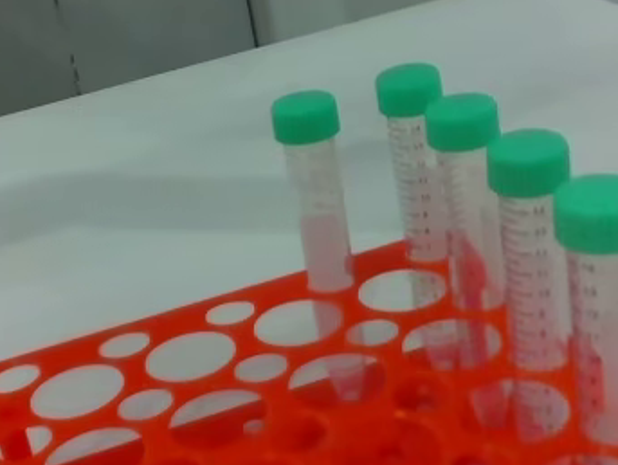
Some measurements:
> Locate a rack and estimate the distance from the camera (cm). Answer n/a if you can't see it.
[83, 458], 29 cm
